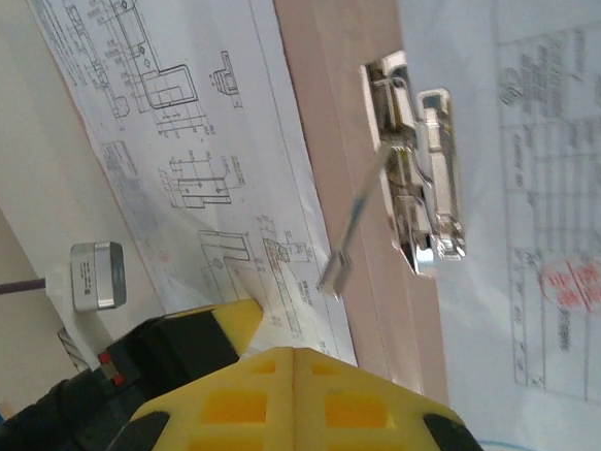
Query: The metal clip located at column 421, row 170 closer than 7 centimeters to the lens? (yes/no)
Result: No
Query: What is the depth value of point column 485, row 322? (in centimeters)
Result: 18.5 centimeters
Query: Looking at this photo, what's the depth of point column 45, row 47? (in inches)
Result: 11.6 inches
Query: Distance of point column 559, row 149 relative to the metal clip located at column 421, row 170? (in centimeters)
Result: 4.9 centimeters
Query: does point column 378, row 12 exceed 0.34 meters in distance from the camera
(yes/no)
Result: No
